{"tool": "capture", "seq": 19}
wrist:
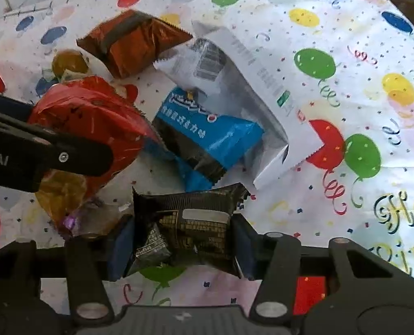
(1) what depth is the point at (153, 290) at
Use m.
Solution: 0.173
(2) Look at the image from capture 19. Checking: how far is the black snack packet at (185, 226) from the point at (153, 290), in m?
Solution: 0.072
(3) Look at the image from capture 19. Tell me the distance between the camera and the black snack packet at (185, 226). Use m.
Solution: 0.126
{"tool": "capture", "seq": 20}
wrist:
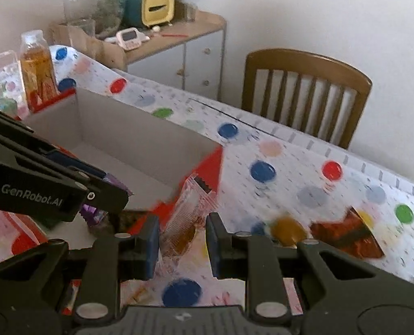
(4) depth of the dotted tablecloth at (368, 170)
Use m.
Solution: 0.499
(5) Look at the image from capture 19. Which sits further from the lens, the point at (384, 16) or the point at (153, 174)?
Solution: point at (384, 16)
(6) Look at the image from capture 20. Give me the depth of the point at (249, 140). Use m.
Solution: 0.540
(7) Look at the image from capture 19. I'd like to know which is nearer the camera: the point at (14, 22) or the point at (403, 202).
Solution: point at (403, 202)
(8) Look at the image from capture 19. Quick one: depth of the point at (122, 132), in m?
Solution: 0.157
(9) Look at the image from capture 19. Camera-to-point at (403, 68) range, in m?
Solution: 0.262
